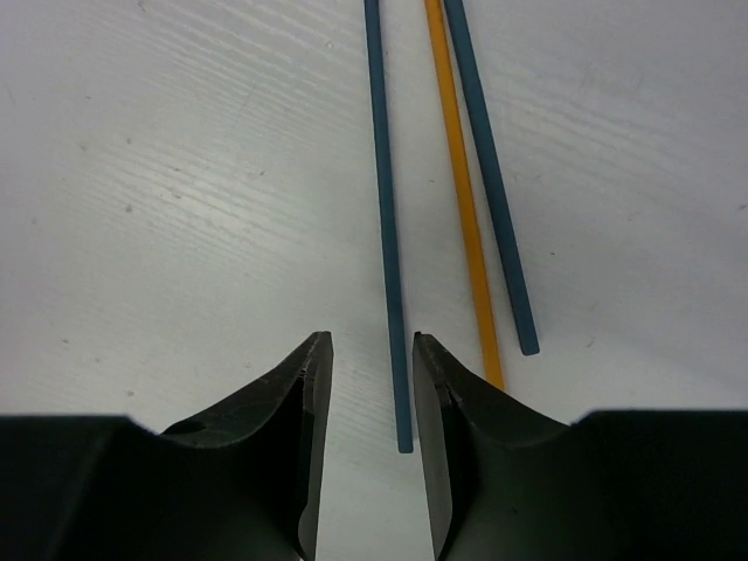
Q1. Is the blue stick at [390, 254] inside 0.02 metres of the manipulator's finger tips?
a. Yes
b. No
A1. b

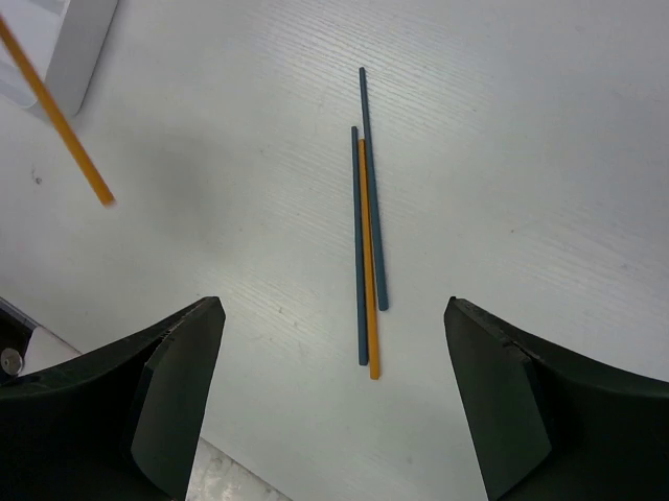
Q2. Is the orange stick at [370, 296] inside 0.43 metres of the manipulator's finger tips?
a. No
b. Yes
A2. b

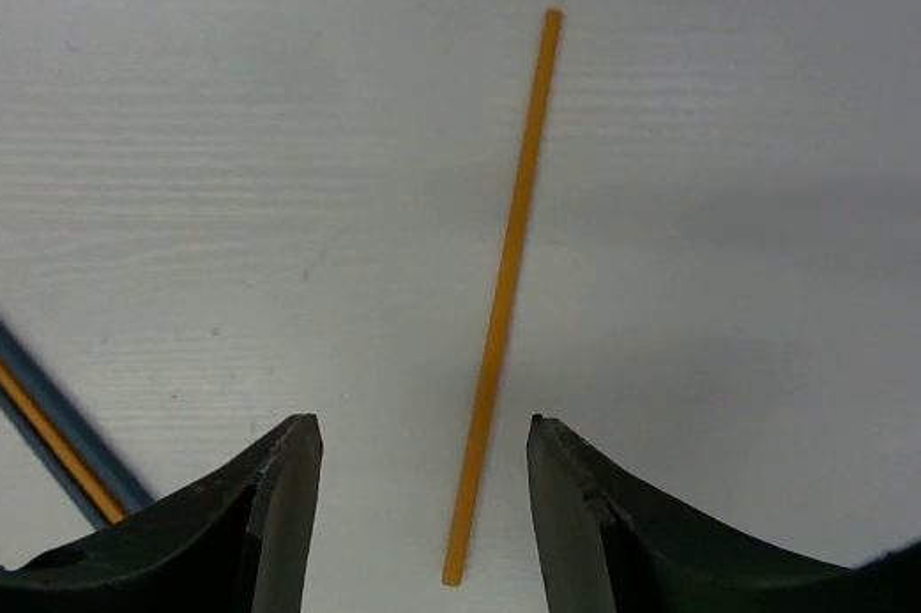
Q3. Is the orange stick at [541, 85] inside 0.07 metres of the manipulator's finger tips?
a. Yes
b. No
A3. b

